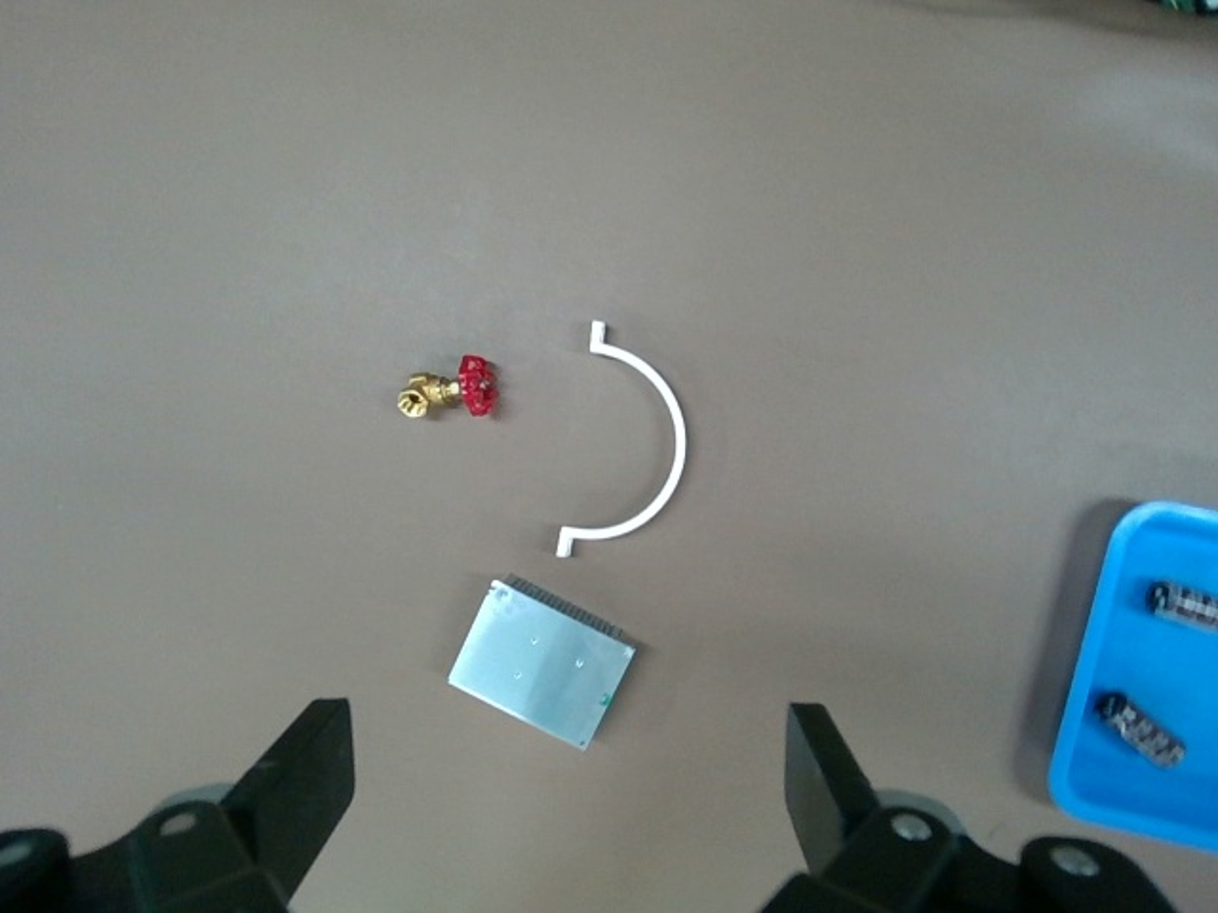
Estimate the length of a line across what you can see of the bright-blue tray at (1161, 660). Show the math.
Real span ~ 25.9 cm
Opposite edges: (1133, 510), (1133, 830)
Apparent span = 830 - 510 = 320 px
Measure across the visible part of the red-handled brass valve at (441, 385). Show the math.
Real span ~ 7.4 cm
Opposite edges: (405, 387), (495, 384)
Apparent span = sqrt((495 - 405)**2 + (387 - 384)**2) = 90 px
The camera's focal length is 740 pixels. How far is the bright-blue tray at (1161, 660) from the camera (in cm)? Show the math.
Distance = focal length * real span / apparent span = 740 * 25.9 / 320 = 59.9 cm
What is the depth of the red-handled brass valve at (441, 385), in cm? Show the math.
Distance = focal length * real span / apparent span = 740 * 7.4 / 90 = 60.8 cm
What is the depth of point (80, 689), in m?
0.689
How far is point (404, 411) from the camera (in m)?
0.643
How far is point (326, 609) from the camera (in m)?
0.663
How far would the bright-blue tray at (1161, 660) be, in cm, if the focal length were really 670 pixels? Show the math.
Distance = focal length * real span / apparent span = 670 * 25.9 / 320 = 54.2 cm
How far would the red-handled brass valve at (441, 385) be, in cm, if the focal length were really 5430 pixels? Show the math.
Distance = focal length * real span / apparent span = 5430 * 7.4 / 90 = 446.5 cm
